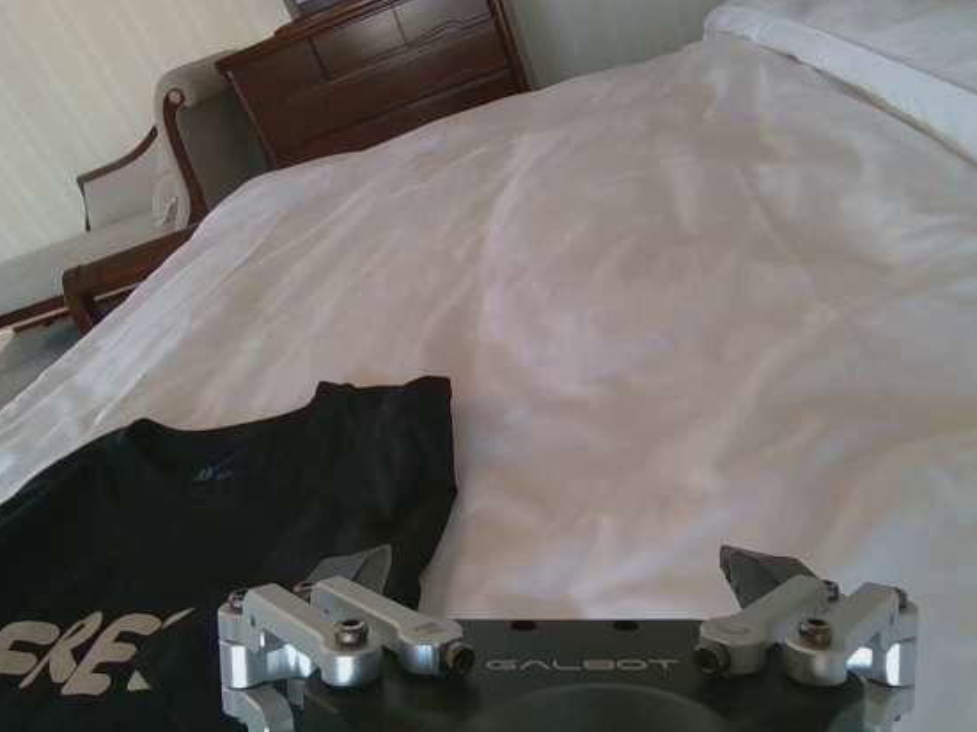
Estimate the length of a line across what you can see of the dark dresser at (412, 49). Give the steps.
Real size ≈ 111.4 cm
Edge pixels: (246, 110), (505, 16)
Size in pixels = √((505 − 246)² + (110 − 16)²) = 276 px
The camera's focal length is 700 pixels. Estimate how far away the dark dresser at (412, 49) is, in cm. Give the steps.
Depth = focal length × real size ÷ size in pixels = 700 × 111.4 ÷ 276 = 282.5 cm
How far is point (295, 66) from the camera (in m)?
2.733
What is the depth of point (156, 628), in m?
0.399
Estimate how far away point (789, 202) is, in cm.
57.2
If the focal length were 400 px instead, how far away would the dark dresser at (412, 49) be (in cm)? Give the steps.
Depth = focal length × real size ÷ size in pixels = 400 × 111.4 ÷ 276 = 161.4 cm
